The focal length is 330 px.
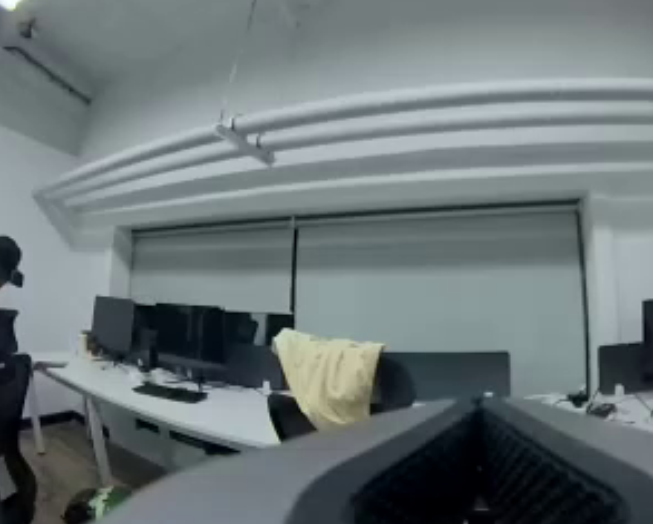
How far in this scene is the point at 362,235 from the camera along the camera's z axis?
2.080 m

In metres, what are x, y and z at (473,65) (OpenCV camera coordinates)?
(0.752, -1.123, 1.583)

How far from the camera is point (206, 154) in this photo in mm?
2014

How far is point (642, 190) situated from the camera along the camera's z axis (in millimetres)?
1139

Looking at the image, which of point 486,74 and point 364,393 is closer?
point 364,393

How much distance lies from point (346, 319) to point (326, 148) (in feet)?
3.332

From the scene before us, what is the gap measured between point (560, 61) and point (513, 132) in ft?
1.910

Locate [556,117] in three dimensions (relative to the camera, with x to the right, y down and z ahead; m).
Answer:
(0.896, -0.610, 1.071)

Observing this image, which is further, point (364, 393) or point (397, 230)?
point (397, 230)

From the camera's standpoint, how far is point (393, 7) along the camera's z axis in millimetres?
1871

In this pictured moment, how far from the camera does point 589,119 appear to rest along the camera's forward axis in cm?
101.1

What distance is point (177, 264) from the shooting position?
2.901 meters

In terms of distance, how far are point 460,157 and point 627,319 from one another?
3.960 ft

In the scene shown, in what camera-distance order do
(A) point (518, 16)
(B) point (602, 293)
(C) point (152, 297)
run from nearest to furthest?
(B) point (602, 293), (A) point (518, 16), (C) point (152, 297)

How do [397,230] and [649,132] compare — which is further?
[397,230]

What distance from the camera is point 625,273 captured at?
46.28 inches

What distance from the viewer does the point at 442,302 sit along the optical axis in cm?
180.4

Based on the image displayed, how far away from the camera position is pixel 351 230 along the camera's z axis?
2120 millimetres

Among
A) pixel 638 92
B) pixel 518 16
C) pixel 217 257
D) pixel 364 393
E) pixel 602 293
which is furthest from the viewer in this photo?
pixel 217 257

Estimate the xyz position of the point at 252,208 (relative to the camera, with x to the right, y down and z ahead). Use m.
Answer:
(-0.478, -0.336, 2.266)

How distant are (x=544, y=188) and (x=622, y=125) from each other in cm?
52.5

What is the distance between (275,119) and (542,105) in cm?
118.5

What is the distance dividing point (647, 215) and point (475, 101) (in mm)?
1085
